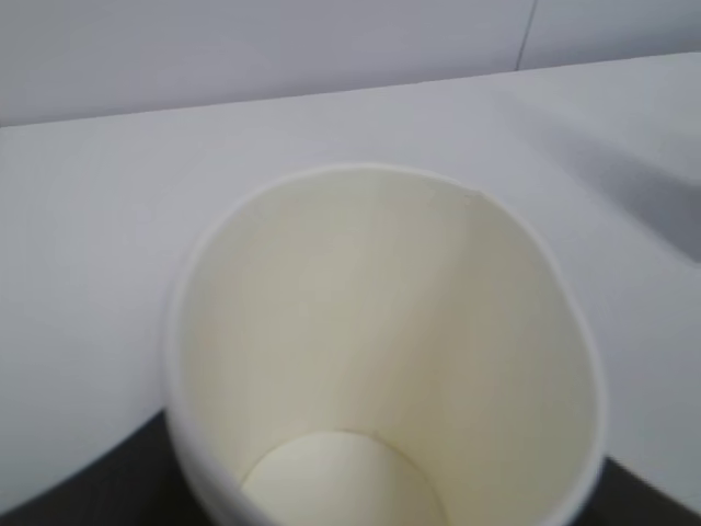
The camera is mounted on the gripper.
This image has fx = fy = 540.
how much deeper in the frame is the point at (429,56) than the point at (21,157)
15.9 centimetres.
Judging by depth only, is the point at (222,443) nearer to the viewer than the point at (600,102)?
Yes.
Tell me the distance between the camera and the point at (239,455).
12.0 centimetres.
